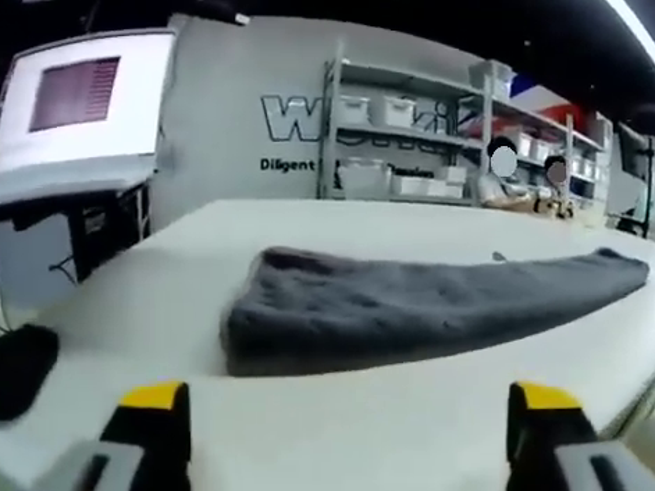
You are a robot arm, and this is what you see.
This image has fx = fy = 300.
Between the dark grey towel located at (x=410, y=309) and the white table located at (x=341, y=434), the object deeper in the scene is the dark grey towel.
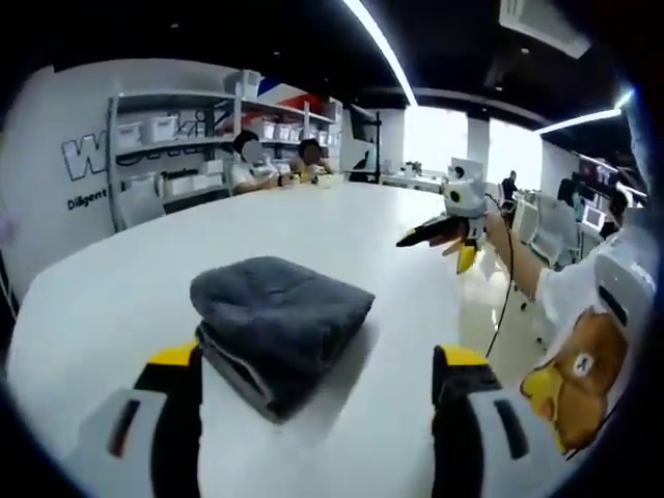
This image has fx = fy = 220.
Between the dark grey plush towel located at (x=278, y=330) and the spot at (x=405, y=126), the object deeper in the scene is the spot at (x=405, y=126).
